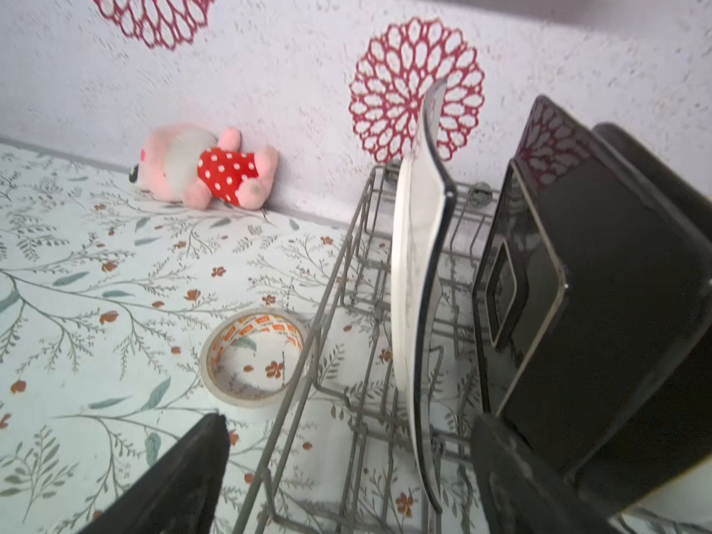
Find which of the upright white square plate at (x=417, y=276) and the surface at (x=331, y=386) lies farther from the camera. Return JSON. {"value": "surface at (x=331, y=386)"}
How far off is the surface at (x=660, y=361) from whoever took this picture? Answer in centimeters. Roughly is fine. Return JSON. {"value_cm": 11}
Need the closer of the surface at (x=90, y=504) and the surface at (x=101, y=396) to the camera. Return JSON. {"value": "surface at (x=90, y=504)"}
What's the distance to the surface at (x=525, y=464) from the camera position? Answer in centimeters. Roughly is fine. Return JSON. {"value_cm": 7}
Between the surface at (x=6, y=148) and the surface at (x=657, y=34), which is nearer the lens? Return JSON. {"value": "surface at (x=657, y=34)"}
